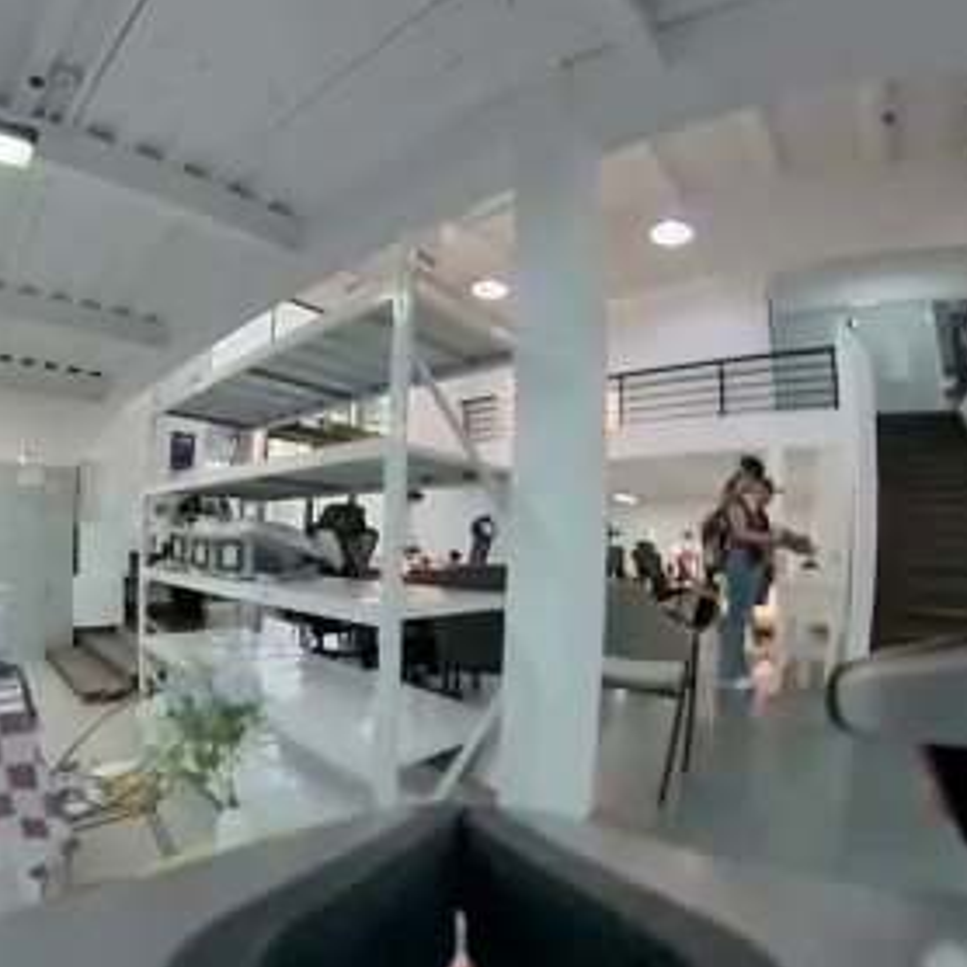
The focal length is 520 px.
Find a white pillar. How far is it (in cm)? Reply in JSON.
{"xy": [554, 523], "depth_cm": 148.7}
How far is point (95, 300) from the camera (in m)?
3.20
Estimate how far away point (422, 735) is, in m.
1.56
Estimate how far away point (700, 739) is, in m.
2.40
